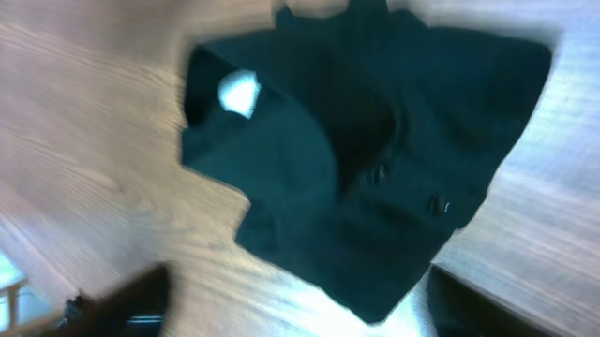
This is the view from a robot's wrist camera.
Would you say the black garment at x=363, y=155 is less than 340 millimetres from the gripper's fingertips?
yep

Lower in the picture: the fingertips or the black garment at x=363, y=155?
the fingertips

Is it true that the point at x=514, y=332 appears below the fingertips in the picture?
yep

